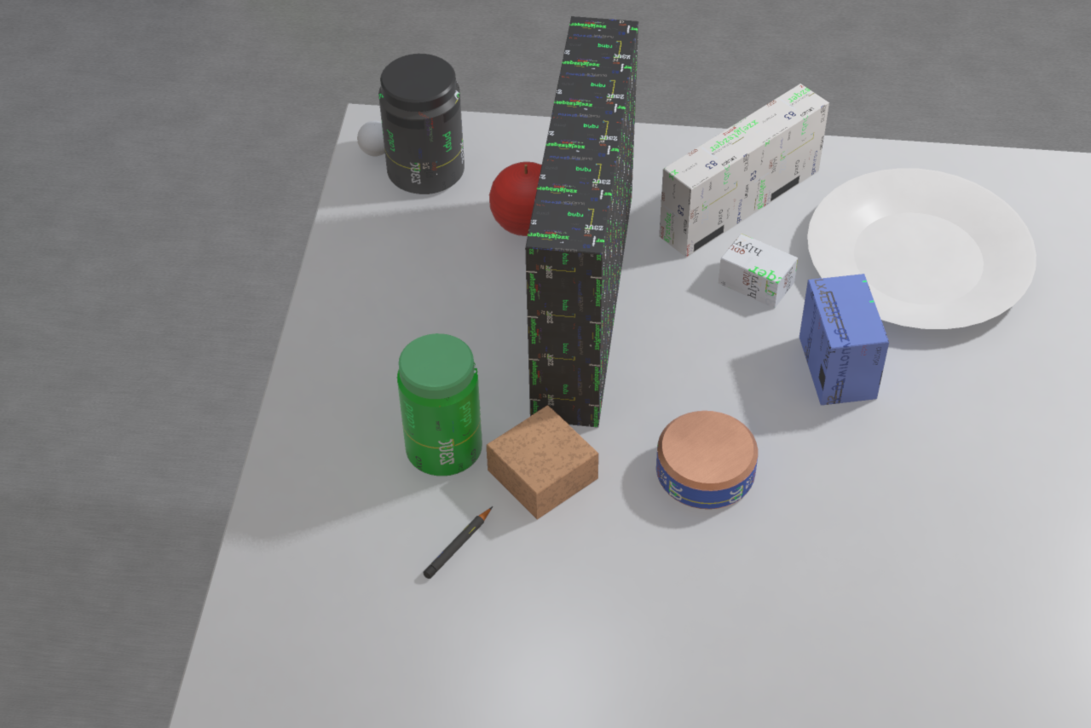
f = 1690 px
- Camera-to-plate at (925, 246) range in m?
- Around 1.62 m.
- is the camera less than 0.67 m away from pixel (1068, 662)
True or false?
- False.
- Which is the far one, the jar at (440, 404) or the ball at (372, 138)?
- The ball.
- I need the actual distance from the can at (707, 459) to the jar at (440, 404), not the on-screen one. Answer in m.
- Around 0.23 m.
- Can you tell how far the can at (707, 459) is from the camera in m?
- Around 1.42 m.
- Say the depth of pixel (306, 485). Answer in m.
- Around 1.45 m.
